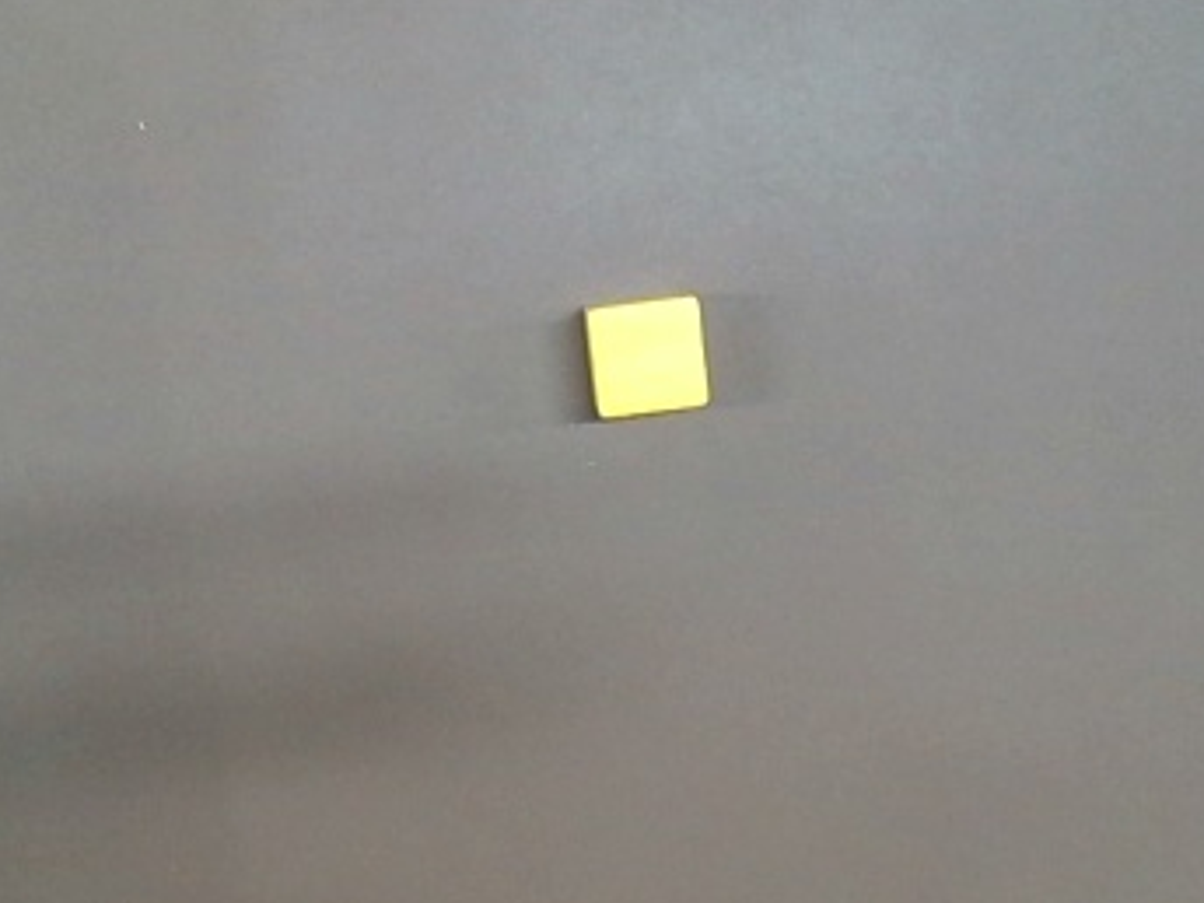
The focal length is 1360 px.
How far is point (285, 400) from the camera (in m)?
0.666
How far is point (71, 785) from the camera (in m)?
0.700
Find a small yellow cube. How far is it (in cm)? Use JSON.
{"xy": [645, 348], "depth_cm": 63.1}
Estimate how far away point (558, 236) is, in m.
0.651
